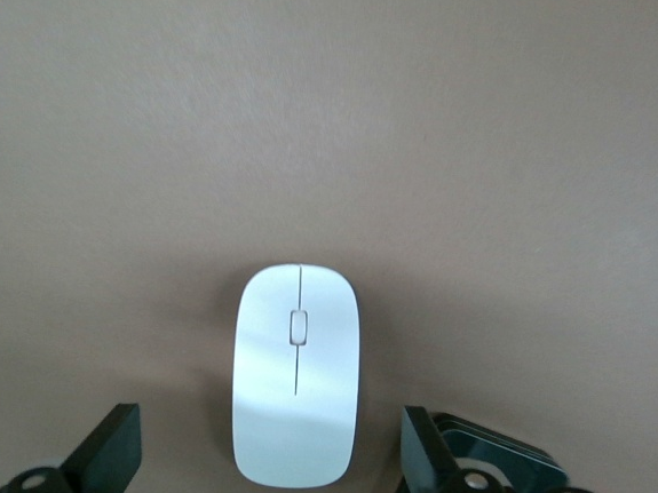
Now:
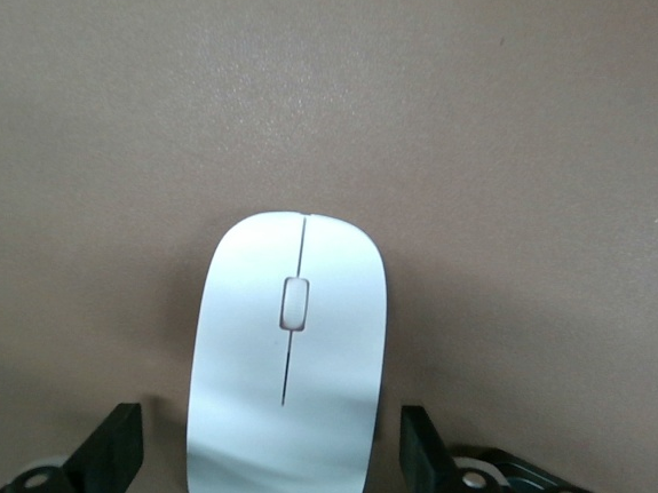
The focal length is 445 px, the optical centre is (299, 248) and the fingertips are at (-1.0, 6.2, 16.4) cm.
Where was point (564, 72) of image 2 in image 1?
[467, 156]
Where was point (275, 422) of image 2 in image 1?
[290, 406]
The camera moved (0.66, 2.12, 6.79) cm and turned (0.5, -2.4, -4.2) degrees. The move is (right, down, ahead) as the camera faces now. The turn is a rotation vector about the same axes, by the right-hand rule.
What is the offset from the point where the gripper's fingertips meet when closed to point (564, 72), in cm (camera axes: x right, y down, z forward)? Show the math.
Match in image 1: (467, 156)
Lens distortion: small
With the camera's turn undone = (467, 156) rotated by (-0.5, 2.4, 4.2) degrees = (495, 172)
Disparity in y = 172 - 72 = 100 px
Pixels from centre = 172 - 248 = -76 px
Depth = (focal length * move down - pixels from centre * move ahead) / disparity = (445 * 2.12 - (-76) * 6.79) / 100 = (943.4 - (-516.04)) / 100 = 1459.44 / 100 = 14.6 cm
Right of the camera: about 8.8 cm
Down from the camera: about -5.9 cm
Offset = (right, down, depth) - fingertips = (8.8, -5.9, 14.6) - (-1.0, 6.2, 16.4) = (9.8, -12.1, -1.8) cm
Between the fingers? no
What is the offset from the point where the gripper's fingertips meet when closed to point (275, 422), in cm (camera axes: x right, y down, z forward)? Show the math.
Match in image 1: (290, 406)
Lens distortion: small
With the camera's turn undone = (290, 406) rotated by (-0.5, 2.4, 4.2) degrees = (297, 410)
Disparity in x = 297 - 275 = 22 px
Pixels from centre = 297 - 299 = -2 px
Depth = (focal length * move right - pixels from centre * move ahead) / disparity = (445 * 0.66 - (-2) * 6.79) / 22 = (293.7 - (-13.58)) / 22 = 307.28 / 22 = 14.0 cm
Right of the camera = (x - centre x) * depth / focal length = (275 - 299) * 14.0 / 445 = -0.8 cm
Down from the camera = (y - centre y) * depth / focal length = (422 - 248) * 14.0 / 445 = 5.5 cm
Offset = (right, down, depth) - fingertips = (-0.8, 5.5, 14.0) - (-1.0, 6.2, 16.4) = (0.2, -0.7, -2.4) cm
Between the fingers? yes
